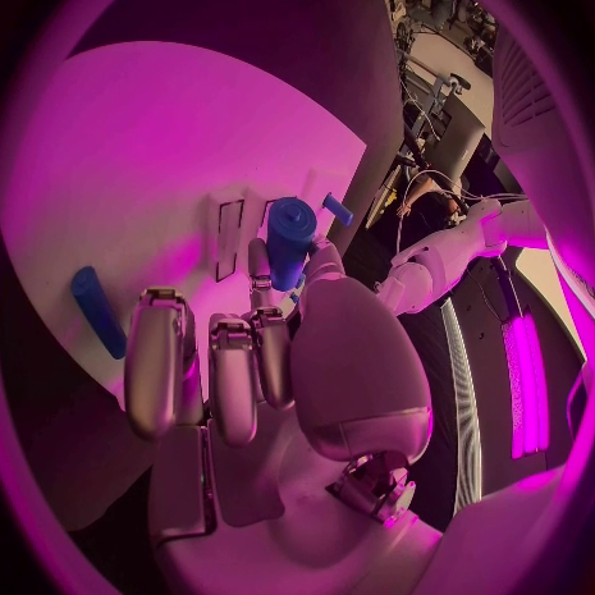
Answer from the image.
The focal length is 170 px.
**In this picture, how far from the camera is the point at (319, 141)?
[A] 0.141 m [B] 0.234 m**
A

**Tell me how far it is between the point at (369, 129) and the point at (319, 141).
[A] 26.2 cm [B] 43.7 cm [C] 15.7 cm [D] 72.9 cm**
C

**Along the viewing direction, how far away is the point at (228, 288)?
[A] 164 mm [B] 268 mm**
A

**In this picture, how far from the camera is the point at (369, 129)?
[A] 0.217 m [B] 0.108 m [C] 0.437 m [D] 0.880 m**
A

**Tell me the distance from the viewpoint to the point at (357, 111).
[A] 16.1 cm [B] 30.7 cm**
A

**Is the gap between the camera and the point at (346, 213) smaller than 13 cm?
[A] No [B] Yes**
A

